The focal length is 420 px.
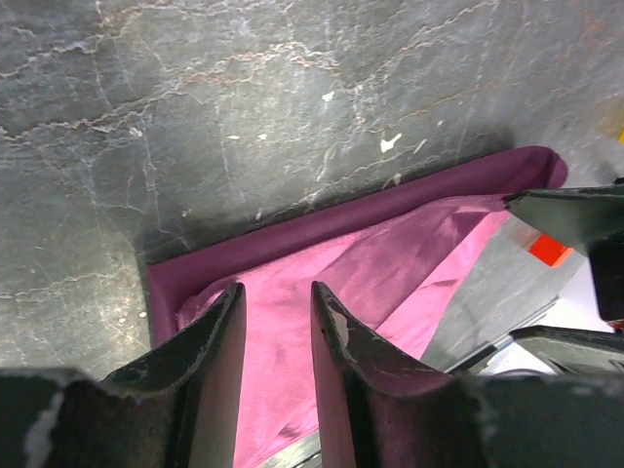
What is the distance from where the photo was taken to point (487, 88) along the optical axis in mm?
198

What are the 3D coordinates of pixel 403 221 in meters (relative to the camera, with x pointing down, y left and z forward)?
(-0.006, -0.044, 0.211)

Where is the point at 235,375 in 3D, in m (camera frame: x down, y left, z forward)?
(0.036, 0.019, 0.105)

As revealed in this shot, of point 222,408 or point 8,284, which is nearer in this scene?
point 222,408

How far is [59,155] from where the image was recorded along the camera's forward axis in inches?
3.85

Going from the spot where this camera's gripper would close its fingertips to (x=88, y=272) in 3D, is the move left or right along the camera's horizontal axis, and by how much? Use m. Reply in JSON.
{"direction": "left", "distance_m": 0.055}

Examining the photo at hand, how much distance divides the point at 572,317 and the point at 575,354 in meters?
0.699

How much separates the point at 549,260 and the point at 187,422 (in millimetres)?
441

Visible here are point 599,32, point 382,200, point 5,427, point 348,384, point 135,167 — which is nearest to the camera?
point 5,427

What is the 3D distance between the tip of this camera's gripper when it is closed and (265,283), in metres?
0.025

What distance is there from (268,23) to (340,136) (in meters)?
0.054

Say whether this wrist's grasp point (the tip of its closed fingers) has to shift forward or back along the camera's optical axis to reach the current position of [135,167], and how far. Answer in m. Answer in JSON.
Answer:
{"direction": "back", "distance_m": 0.037}

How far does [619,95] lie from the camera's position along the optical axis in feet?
1.021

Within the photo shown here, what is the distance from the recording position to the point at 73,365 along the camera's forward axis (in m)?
0.143

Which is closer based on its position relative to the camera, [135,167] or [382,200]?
[135,167]

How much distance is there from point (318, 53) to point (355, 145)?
0.148ft

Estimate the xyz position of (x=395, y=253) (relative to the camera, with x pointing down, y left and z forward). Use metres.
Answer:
(0.011, -0.044, 0.228)

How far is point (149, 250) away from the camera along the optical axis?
0.133m

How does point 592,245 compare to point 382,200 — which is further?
point 592,245

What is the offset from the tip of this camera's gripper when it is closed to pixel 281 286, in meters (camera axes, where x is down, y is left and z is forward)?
(0.004, 0.001, 0.034)

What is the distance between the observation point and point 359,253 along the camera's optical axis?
8.11 inches

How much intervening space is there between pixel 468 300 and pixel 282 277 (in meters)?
0.288

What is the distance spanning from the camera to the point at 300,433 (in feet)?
1.058

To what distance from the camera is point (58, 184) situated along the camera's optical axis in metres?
0.102

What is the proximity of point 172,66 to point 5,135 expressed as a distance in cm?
4.1

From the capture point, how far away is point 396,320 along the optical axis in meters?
0.287

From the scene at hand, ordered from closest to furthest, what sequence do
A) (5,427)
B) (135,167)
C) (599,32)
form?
(5,427), (135,167), (599,32)
